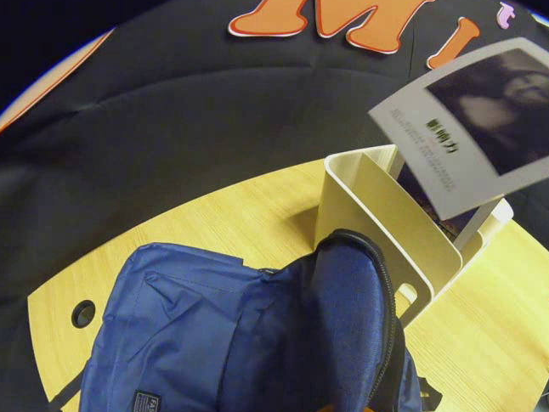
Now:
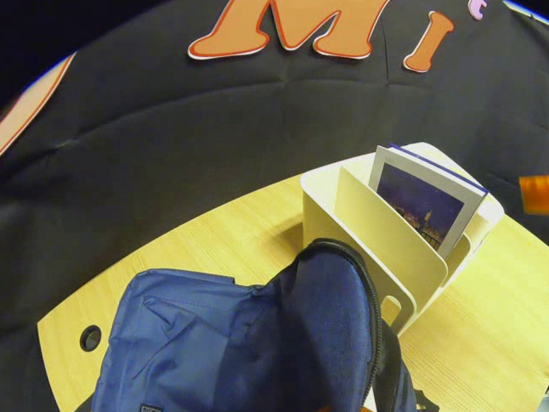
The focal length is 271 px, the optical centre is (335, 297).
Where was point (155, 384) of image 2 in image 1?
[153, 368]
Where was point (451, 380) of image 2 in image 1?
[455, 373]
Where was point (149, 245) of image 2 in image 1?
[154, 219]
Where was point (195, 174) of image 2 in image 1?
[208, 150]
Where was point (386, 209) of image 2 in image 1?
[406, 198]
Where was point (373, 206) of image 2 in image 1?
[393, 194]
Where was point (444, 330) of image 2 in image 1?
[450, 323]
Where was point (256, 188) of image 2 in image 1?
[267, 170]
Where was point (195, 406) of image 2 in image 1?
[196, 394]
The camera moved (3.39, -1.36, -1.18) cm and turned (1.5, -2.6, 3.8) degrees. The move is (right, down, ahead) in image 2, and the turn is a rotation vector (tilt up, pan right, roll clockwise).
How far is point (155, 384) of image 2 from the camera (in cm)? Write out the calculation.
Match in image 1: (153, 368)
Lens distortion: too large to triangulate
Estimated depth ≈ 25.1 cm
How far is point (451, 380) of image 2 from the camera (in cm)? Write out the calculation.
Match in image 1: (455, 373)
Lens distortion: too large to triangulate
Estimated depth ≈ 39.2 cm
